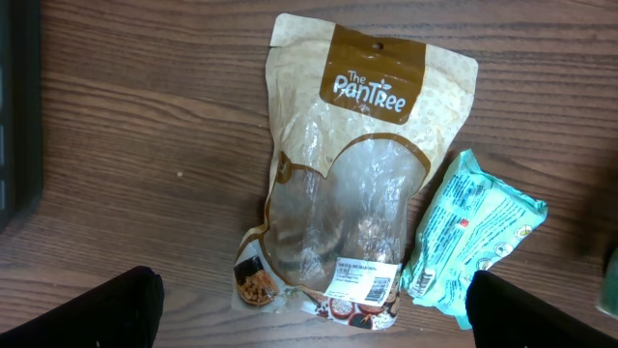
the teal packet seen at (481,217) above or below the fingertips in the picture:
Above
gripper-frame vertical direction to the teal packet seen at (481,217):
Down
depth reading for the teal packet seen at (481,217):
0.226 metres
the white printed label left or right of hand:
Right
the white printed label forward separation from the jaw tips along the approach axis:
0.102 metres
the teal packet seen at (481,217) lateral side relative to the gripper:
Right
